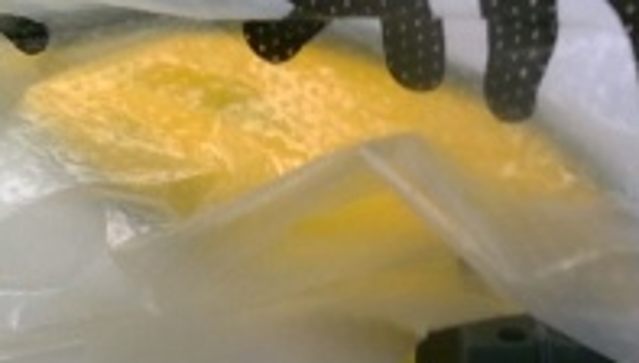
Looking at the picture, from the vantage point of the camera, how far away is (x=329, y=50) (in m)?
0.14

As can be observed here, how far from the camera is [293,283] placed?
12.6 cm

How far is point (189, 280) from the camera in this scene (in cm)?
13.0

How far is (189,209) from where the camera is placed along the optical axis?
0.430 feet

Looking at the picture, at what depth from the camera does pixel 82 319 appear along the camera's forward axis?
0.432ft

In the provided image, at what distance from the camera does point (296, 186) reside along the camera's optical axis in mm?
124

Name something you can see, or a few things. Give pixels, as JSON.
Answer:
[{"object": "bottle", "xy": [251, 131]}]

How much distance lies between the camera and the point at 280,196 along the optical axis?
125mm

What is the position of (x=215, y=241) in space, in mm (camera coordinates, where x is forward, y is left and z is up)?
(128, 18, -11)

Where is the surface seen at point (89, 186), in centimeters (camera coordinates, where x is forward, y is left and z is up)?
(13.6, 4.0, -0.1)

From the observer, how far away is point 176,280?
0.13m
